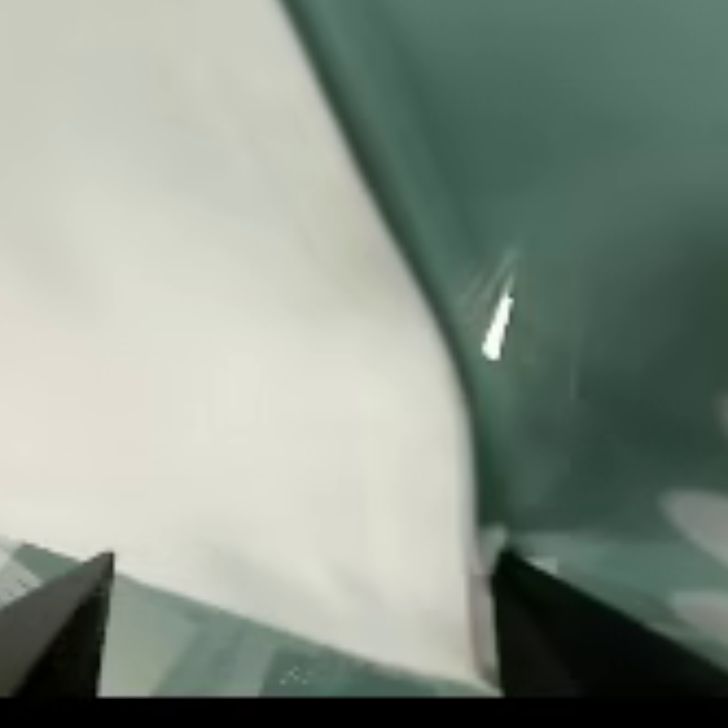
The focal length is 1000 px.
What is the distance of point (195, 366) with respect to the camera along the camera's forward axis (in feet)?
0.69

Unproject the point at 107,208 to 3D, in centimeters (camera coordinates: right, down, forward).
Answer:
(-4.8, -2.9, 18.7)

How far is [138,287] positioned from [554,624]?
0.10 meters

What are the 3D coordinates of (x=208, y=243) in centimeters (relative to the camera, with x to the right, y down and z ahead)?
(-2.8, -2.2, 18.1)

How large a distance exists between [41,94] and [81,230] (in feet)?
0.10

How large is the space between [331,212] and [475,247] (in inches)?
0.97

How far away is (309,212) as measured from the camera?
0.17 m

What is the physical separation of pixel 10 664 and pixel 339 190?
8.6 cm

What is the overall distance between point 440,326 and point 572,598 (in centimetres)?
5.1

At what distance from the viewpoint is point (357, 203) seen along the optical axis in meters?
0.16

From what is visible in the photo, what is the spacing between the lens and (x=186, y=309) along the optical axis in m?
0.20

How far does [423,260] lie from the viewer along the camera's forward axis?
16.2 cm

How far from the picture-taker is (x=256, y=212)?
0.17m

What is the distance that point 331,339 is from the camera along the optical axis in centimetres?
18.5

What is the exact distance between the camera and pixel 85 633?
0.559 feet

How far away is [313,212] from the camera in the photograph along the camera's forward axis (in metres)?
0.17

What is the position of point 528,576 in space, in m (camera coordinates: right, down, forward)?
(0.029, 0.038, 0.181)
